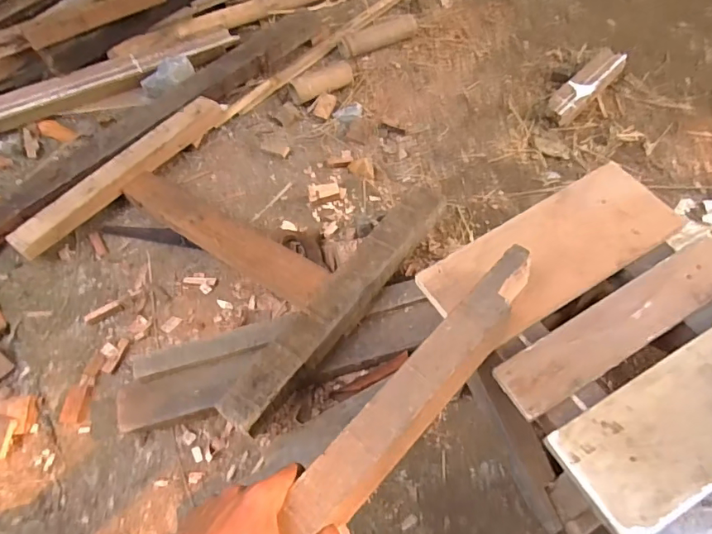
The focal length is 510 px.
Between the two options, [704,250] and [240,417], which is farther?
[240,417]

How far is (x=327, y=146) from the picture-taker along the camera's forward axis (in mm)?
1031

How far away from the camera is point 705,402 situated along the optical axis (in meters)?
0.445

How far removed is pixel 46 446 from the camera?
74.3cm

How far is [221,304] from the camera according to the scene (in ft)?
2.710

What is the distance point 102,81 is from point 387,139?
2.095 feet

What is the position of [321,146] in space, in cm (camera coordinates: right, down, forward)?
(-7.1, -24.5, 102.8)

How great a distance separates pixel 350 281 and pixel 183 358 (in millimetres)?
264

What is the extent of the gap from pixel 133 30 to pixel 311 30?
414mm

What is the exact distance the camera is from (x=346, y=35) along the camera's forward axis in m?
1.128

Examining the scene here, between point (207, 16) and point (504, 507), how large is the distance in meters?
1.203

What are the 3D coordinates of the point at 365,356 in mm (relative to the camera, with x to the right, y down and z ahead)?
(13, 131, 736)

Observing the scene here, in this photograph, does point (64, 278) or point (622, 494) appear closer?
point (622, 494)

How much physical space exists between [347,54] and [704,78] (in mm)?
779

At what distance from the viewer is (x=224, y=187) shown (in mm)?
974

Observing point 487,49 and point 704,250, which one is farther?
point 487,49

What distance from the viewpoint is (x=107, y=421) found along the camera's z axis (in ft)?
2.422

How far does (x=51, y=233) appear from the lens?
867mm

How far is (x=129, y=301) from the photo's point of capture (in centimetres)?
84.2

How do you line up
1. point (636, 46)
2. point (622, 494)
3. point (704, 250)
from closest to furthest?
point (622, 494) → point (704, 250) → point (636, 46)

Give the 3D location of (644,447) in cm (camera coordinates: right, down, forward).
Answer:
(24.6, 15.4, 43.0)

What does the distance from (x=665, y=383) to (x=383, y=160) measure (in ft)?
2.222

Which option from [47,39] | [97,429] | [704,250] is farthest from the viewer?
[47,39]
